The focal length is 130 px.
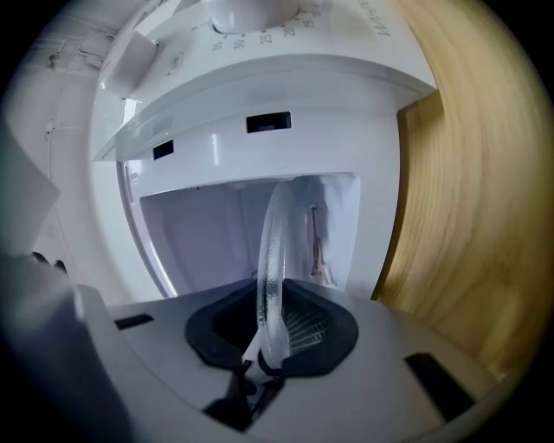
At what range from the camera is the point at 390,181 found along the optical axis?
0.210 feet

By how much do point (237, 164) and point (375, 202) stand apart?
85mm

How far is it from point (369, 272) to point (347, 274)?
0.02 meters

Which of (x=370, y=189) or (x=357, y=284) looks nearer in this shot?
(x=370, y=189)

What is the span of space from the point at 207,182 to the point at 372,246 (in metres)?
0.12

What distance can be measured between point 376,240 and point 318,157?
2.66 inches

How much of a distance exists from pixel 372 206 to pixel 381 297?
0.334ft

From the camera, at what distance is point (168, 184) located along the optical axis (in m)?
0.08

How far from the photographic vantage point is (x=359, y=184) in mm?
68

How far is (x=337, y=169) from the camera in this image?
0.216 feet

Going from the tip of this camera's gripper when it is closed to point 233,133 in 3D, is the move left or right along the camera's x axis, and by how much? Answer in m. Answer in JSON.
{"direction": "left", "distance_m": 0.018}

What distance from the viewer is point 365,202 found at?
0.07 m

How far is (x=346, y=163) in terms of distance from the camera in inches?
2.53

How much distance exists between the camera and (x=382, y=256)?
0.08 m

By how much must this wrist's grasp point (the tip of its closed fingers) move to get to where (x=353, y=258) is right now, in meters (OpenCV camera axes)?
(0.061, -0.025, -0.024)

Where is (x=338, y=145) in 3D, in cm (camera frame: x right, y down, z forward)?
(3.3, -3.9, 6.1)

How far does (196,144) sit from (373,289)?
175 mm

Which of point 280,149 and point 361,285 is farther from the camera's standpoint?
point 361,285

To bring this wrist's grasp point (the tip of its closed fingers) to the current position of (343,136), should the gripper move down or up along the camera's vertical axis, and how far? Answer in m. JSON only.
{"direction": "up", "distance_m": 0.097}

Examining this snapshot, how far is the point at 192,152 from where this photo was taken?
69mm

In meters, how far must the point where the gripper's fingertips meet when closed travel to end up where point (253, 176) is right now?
0.09

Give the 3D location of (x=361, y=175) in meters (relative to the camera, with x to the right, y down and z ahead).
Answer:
(0.048, -0.025, 0.065)

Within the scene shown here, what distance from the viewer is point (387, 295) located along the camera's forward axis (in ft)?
0.30

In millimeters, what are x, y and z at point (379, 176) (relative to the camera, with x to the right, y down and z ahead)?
(61, -25, 64)
